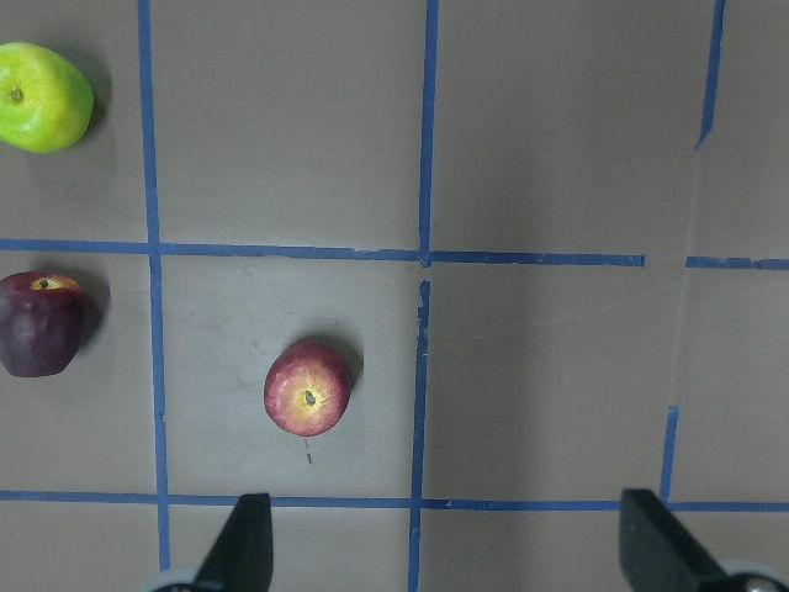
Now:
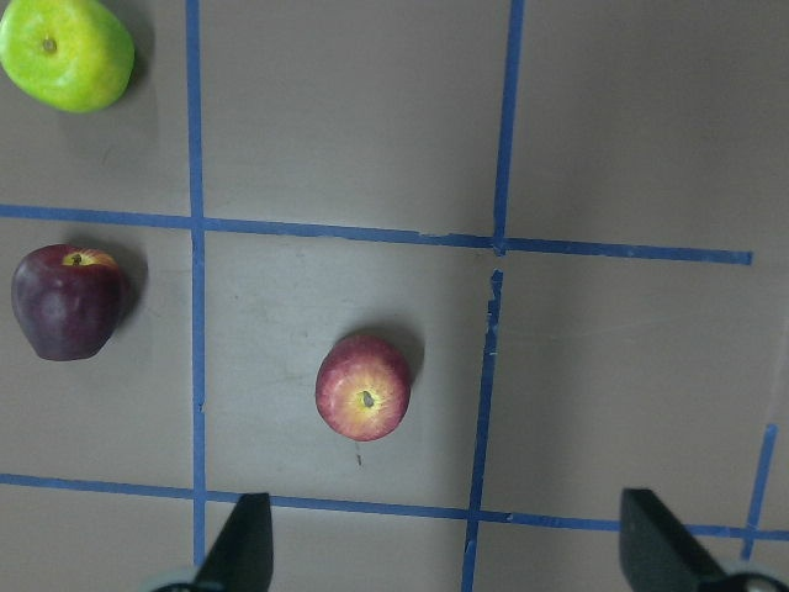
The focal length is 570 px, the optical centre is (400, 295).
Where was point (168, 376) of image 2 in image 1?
[130, 389]
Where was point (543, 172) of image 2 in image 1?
[458, 192]
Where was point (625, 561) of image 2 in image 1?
on the gripper
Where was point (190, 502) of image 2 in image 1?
[154, 507]
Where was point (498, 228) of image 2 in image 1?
[423, 243]
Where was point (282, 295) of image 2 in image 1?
[233, 310]
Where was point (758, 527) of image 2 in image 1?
[670, 499]
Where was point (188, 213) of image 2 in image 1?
[145, 240]
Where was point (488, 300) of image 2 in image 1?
[418, 307]
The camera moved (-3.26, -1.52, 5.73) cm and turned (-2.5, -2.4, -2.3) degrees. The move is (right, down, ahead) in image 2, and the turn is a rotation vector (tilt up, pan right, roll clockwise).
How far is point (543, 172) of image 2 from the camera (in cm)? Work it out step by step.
Same point in image 1: (458, 192)
Lens distortion: small
With the camera's turn undone = (458, 192) rotated by (2.5, 2.4, 2.3) degrees = (488, 168)
Disparity in x = 488 - 543 = -55 px
Pixels from centre = 488 - 400 = 88 px
Depth = (focal length · move right - pixels from centre · move ahead) / disparity = (570 · (-3.26) - 88 · 5.73) / (-55) = (-1858.2 - 504.24) / (-55) = -2362.44 / (-55) = 43.0 cm
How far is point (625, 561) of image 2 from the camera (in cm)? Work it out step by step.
Same point in image 1: it moves with the camera, so can't triangulate
Estimated depth ≈ 14.3 cm
